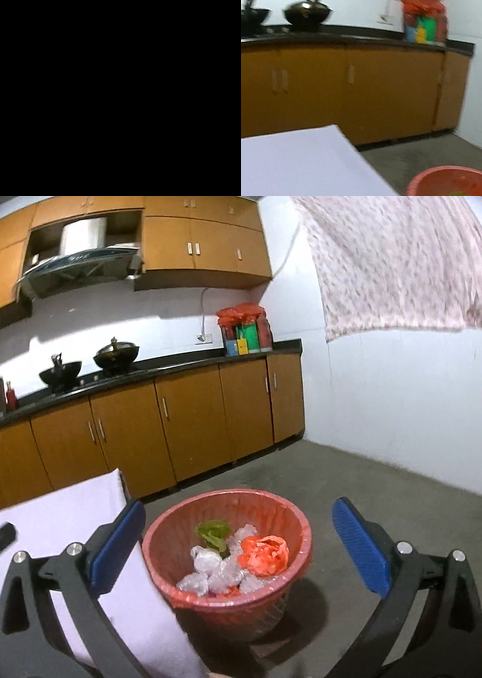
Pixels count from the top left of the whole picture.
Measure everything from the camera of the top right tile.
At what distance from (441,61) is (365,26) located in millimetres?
705

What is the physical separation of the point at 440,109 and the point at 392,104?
1.630ft

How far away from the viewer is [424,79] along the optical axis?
1.529 meters

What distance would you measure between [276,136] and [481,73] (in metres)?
1.682

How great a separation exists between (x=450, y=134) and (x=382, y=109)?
86.4cm

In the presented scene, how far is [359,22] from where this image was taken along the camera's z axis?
1792 millimetres

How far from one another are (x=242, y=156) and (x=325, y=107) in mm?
817

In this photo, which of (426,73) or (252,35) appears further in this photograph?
(426,73)

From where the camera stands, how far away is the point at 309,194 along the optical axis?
0.339 metres

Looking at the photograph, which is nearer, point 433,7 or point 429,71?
point 429,71

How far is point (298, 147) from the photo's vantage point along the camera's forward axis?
0.494 metres

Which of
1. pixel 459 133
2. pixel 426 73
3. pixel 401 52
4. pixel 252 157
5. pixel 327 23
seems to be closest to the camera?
pixel 252 157

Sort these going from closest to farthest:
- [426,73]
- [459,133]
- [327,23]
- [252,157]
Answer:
1. [252,157]
2. [426,73]
3. [327,23]
4. [459,133]

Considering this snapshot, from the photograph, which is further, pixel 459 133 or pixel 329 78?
pixel 459 133

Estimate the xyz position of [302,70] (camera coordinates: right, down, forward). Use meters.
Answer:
(-0.312, -0.154, 1.127)

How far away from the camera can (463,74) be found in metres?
1.710

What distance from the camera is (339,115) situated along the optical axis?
1.299 m

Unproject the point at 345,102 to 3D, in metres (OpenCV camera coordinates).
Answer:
(-0.094, 0.025, 1.294)

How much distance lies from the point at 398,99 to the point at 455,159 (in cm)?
61.7

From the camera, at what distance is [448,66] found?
1.599 meters

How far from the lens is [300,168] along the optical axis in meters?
0.413

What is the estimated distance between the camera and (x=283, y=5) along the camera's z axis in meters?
1.475

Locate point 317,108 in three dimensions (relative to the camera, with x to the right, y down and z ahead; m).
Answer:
(-0.248, 0.058, 1.222)
